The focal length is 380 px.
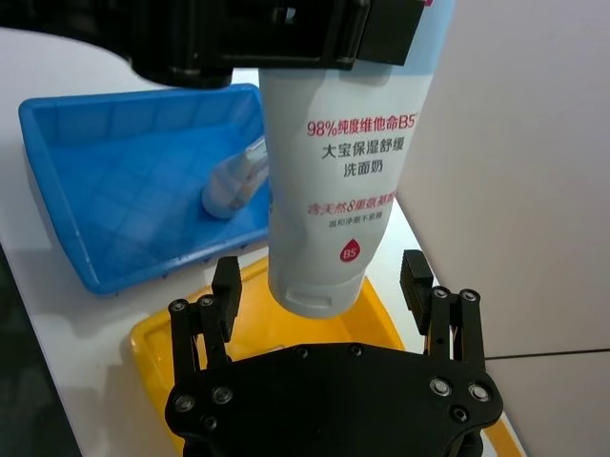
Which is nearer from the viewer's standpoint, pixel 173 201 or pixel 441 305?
pixel 441 305

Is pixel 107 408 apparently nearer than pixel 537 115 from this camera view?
Yes

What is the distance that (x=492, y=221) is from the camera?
0.543 meters

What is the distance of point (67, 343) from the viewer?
0.329 metres

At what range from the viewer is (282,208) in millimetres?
142

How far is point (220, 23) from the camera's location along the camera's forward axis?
73 millimetres

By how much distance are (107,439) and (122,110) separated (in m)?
0.307

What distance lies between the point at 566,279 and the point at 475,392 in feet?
1.516

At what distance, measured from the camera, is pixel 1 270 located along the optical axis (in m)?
0.922

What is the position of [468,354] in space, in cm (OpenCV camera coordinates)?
(5.9, 4.6, 13.5)

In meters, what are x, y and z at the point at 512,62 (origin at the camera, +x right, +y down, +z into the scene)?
(0.261, -0.211, 0.472)

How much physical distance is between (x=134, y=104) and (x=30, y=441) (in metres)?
0.916

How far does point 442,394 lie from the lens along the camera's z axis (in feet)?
0.357

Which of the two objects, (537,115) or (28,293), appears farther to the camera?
(537,115)

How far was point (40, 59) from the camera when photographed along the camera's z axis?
1.343 ft

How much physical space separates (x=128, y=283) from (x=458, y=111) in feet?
1.612

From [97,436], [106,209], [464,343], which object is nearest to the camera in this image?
[464,343]

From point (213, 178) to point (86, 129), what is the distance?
0.443ft

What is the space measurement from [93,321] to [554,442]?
634 millimetres

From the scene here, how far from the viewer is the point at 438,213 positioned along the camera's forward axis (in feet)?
2.026

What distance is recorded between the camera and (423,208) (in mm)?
640

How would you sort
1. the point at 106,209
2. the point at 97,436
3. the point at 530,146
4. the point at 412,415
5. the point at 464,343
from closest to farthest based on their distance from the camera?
the point at 412,415 → the point at 464,343 → the point at 97,436 → the point at 106,209 → the point at 530,146

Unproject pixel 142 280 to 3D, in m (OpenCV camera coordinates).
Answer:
(-0.141, 0.045, 0.321)
